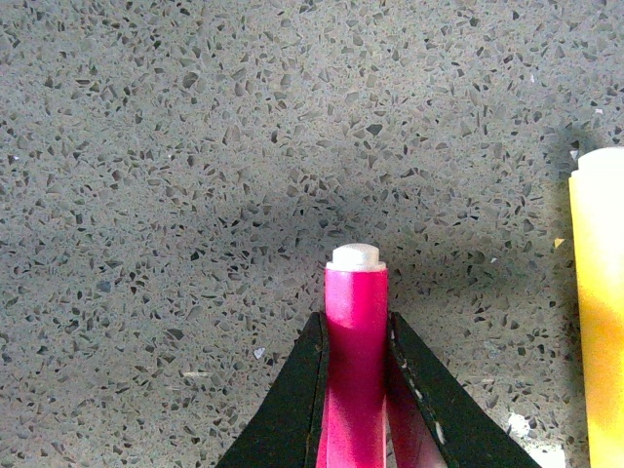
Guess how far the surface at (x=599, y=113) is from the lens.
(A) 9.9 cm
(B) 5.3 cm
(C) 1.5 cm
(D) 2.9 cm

A

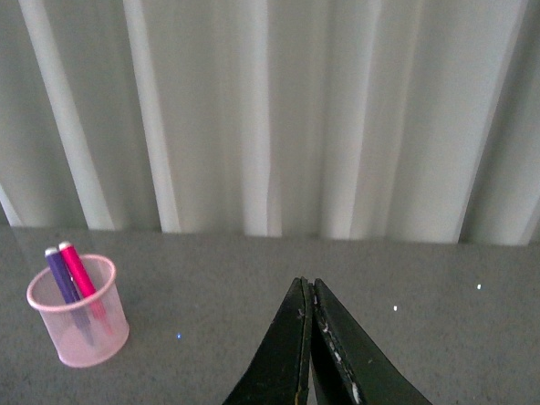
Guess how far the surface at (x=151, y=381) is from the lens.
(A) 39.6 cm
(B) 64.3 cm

A

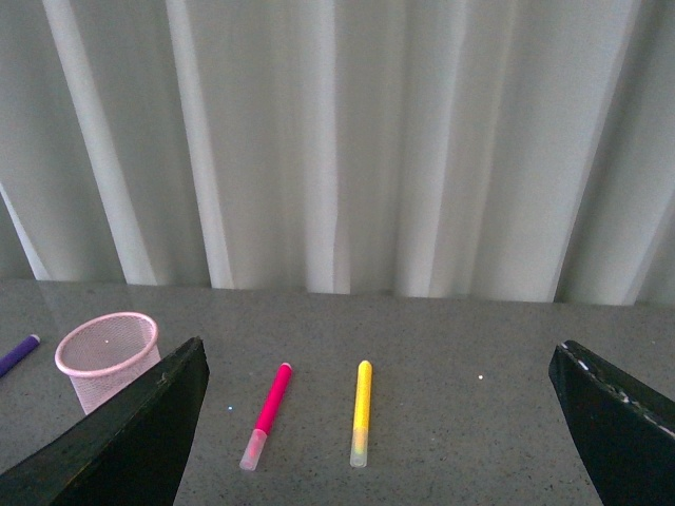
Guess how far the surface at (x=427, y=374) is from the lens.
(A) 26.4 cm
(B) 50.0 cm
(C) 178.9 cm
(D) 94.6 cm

B

